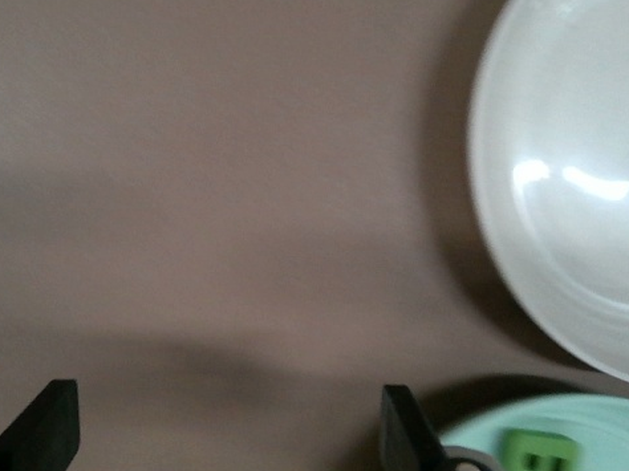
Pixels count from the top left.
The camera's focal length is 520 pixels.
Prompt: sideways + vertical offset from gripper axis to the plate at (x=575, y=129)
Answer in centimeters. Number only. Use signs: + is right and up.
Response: +15, +9

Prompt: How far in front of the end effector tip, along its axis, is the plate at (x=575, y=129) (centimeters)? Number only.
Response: 7

